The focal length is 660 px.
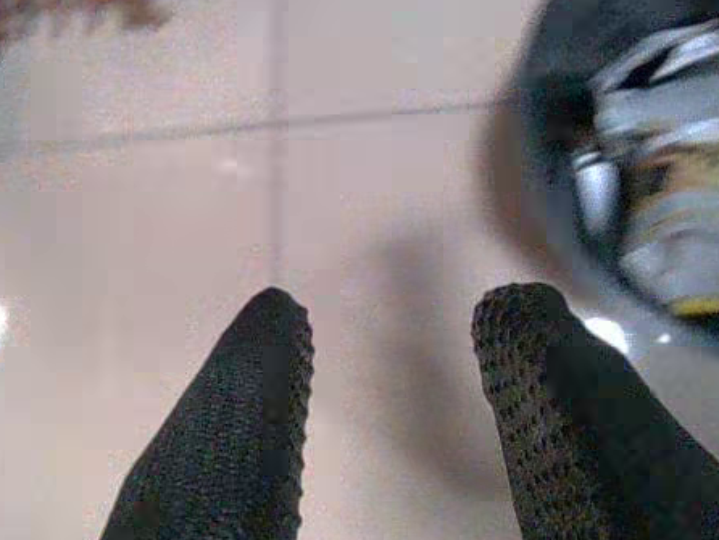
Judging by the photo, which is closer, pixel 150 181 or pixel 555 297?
pixel 555 297

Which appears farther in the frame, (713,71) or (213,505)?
(713,71)

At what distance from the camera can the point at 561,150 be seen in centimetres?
44.7

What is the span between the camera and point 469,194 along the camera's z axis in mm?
575

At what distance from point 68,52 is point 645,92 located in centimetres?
56.5

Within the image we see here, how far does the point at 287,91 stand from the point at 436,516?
412mm

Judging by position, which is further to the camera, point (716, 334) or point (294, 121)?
point (294, 121)

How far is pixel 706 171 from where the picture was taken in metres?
0.411

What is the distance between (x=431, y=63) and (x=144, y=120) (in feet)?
0.967

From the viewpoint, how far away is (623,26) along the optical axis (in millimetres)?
427

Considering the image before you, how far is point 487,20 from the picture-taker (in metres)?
0.576

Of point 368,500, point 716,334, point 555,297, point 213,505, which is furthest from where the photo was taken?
point 368,500

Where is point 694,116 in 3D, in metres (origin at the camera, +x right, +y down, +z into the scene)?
(0.217, -0.100, 0.430)

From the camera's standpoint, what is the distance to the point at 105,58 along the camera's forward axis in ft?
2.207

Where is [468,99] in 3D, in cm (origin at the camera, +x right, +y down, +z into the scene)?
(9.4, -14.9, 57.5)

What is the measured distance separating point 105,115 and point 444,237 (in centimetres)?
37.4

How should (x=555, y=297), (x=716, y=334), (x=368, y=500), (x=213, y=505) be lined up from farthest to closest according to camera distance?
(x=368, y=500) > (x=716, y=334) > (x=555, y=297) > (x=213, y=505)

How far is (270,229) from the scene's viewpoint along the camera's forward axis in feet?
2.065

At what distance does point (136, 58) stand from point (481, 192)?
37.6 cm

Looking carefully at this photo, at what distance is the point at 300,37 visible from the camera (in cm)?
62.4

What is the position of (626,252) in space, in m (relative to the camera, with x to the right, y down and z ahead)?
(0.162, -0.011, 0.404)

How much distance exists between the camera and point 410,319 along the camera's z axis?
0.591 m

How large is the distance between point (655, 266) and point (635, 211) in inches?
1.60
